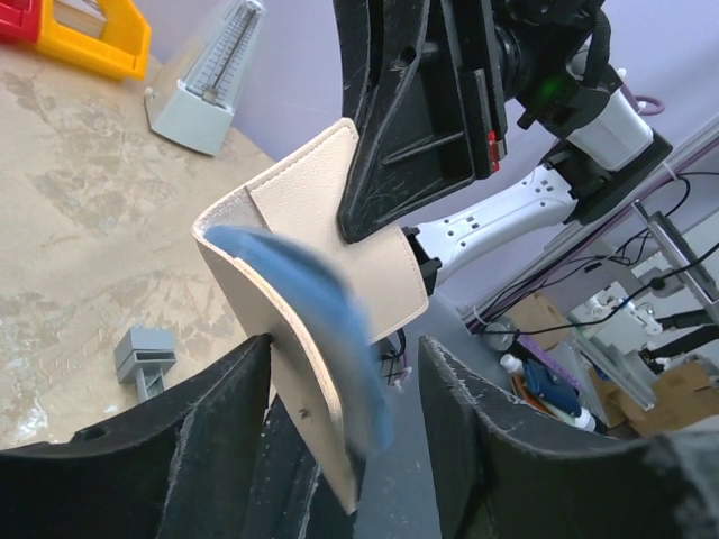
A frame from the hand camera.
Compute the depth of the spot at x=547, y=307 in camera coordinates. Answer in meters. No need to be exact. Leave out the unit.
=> 0.90
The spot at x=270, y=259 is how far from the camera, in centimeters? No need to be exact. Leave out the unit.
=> 13
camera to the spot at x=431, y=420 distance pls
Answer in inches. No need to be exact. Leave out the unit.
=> 5
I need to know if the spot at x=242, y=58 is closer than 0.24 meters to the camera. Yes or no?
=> no
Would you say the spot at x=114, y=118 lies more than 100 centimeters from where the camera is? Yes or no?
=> no
